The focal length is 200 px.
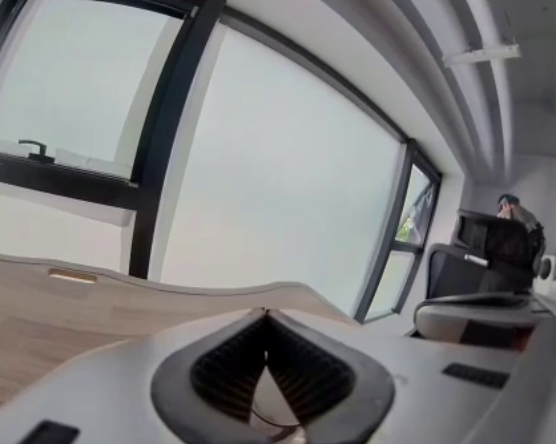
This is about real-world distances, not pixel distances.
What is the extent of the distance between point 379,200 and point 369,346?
1627 mm

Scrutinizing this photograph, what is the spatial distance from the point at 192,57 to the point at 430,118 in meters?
1.417

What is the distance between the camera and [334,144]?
1.131m

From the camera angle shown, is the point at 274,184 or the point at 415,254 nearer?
the point at 274,184

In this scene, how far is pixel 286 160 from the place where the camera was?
3.257ft

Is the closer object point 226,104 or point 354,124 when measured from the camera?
point 226,104

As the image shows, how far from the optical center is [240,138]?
33.35 inches

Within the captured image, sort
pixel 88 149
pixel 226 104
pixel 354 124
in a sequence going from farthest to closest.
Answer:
pixel 354 124, pixel 226 104, pixel 88 149

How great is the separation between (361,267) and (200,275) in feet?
4.028

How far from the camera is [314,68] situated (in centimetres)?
89.9

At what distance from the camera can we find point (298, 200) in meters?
1.087

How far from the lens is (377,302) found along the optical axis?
6.198ft

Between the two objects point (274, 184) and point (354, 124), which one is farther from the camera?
point (354, 124)

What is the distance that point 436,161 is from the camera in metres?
1.691

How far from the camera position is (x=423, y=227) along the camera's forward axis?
2007 millimetres

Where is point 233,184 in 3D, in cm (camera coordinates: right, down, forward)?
(-20.1, -17.2, 88.3)

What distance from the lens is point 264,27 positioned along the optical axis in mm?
698

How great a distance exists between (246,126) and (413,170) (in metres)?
1.789

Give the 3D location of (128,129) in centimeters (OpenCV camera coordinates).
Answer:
(-56.6, -34.9, 60.2)

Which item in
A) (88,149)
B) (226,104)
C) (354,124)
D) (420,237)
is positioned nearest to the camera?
(88,149)

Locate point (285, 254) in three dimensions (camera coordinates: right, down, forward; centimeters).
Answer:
(4.2, 18.5, 113.1)

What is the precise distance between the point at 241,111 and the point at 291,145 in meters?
0.310

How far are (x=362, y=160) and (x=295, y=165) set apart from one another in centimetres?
56.0
